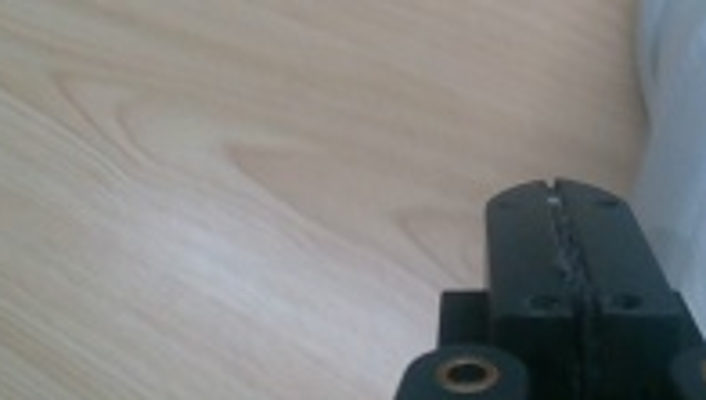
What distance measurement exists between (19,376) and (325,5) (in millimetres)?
146

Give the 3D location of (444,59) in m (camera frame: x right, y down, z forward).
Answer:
(0.030, -0.045, 0.249)

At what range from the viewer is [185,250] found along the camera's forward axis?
22.3 centimetres

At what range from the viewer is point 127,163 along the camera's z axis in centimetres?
24.4

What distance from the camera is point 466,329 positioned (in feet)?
0.295

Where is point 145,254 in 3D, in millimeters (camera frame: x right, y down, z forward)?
(-55, 15, 224)

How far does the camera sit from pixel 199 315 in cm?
21.0

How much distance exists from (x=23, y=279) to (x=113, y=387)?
45 mm

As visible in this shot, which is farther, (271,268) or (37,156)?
(37,156)

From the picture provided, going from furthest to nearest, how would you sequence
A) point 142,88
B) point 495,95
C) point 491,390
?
point 142,88
point 495,95
point 491,390

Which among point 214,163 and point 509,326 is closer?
point 509,326

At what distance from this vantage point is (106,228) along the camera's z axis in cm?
23.2

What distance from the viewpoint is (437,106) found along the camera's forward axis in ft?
0.781

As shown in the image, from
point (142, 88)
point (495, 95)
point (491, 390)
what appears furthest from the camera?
point (142, 88)

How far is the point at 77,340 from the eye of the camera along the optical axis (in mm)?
213

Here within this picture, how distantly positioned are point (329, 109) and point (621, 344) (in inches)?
6.92

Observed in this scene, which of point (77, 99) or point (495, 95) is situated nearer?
point (495, 95)

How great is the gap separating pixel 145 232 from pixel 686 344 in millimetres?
177

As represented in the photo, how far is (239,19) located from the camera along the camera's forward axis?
0.898 ft

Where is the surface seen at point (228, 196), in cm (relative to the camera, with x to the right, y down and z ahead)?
(-3.4, -0.1, 23.1)

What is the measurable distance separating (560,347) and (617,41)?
187 mm

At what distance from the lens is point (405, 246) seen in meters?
0.211
